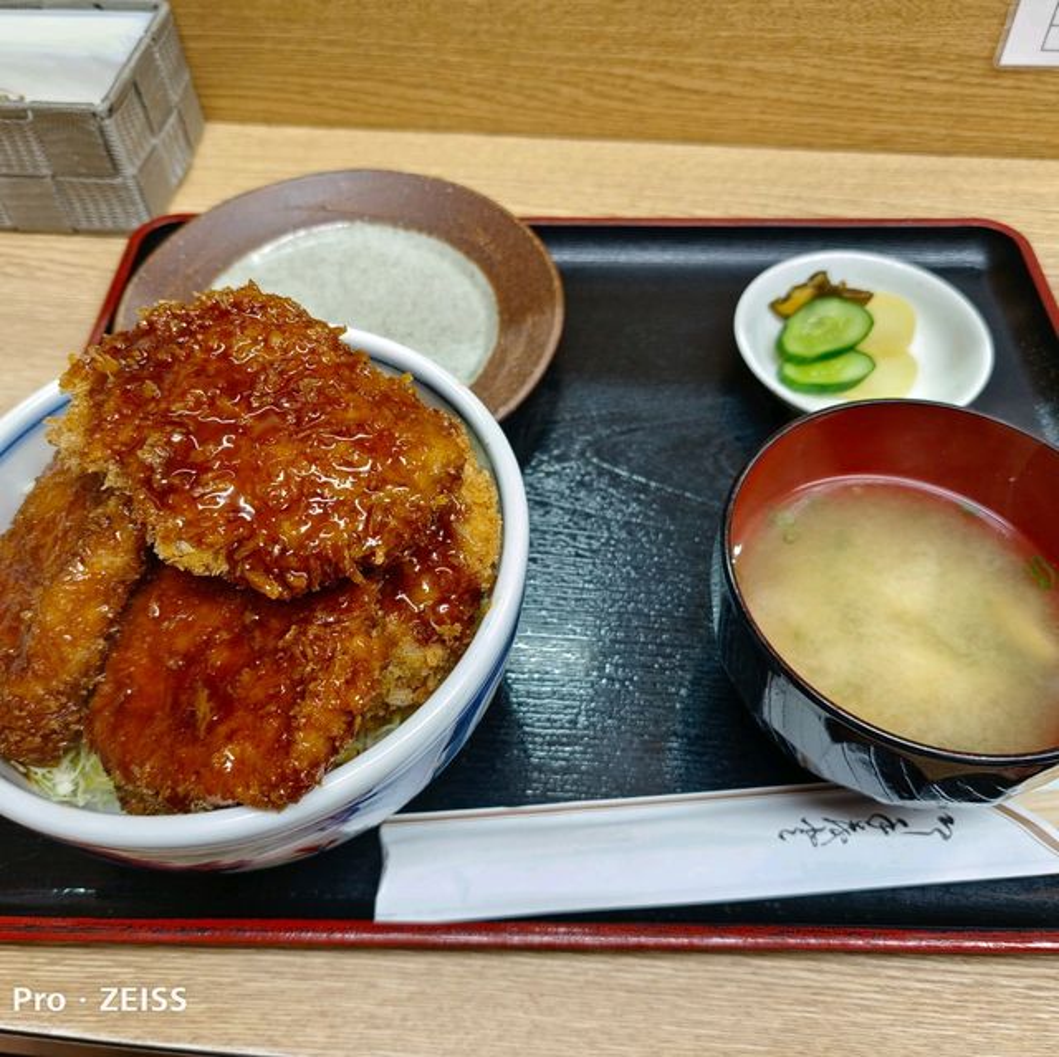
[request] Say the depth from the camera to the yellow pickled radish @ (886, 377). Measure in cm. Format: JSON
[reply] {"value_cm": 52.5}
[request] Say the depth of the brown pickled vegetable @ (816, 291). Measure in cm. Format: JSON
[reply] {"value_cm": 53.4}
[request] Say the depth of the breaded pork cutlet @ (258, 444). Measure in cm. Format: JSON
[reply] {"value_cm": 37.4}
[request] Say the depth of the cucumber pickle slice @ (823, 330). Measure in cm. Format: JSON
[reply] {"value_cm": 52.4}
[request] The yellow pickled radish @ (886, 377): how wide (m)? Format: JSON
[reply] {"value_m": 0.030}
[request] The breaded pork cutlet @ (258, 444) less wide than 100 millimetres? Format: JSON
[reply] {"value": true}
